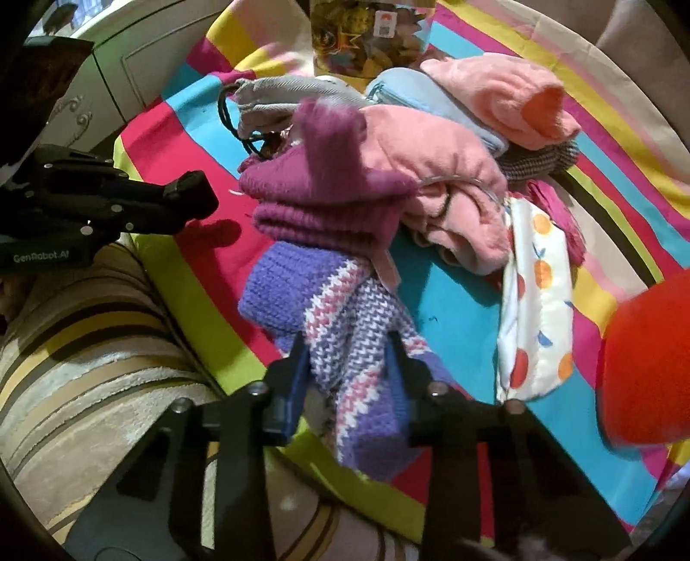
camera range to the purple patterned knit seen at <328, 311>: 106 mm
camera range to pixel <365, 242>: 117 mm
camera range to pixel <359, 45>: 191 mm
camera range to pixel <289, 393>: 75 mm
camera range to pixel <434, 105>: 157 mm
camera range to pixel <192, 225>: 167 mm
